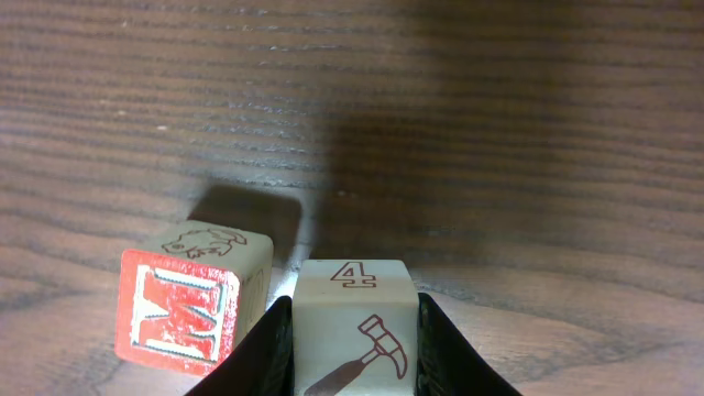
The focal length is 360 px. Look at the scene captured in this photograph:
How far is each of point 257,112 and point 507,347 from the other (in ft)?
0.35

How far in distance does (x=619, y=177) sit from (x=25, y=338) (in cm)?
20.4

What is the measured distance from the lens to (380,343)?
3.24 inches

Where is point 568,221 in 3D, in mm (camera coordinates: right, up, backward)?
(66, -8, -107)

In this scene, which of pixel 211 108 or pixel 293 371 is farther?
pixel 211 108

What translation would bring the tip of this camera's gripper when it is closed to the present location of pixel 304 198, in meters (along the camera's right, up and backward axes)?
(-0.014, 0.034, -0.016)

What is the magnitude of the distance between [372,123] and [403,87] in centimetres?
1.4

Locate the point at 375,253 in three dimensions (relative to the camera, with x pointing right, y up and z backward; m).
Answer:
(0.008, -0.018, -0.112)

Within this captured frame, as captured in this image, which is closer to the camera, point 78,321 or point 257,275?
point 257,275

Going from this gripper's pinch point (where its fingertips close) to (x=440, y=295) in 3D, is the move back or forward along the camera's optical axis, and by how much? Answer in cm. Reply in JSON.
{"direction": "forward", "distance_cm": 1.9}

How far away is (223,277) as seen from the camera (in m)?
0.09

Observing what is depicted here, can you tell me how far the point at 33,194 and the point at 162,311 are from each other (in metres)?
0.07

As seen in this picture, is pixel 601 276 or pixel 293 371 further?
pixel 601 276

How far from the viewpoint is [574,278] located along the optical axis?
11.0 centimetres

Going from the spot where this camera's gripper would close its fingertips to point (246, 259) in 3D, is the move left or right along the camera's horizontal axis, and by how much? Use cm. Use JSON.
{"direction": "left", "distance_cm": 2.7}

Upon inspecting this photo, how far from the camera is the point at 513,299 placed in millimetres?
112

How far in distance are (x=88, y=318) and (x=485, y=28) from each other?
0.16 m

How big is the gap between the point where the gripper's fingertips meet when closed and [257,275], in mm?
29

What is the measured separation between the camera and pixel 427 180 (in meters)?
0.11

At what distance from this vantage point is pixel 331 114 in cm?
10.6

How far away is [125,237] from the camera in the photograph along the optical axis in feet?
0.38

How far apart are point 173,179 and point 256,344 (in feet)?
0.22

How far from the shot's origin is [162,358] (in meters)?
0.09

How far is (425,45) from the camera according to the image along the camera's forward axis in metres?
0.10

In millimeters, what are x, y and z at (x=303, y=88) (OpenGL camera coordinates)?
(-14, 32, -106)
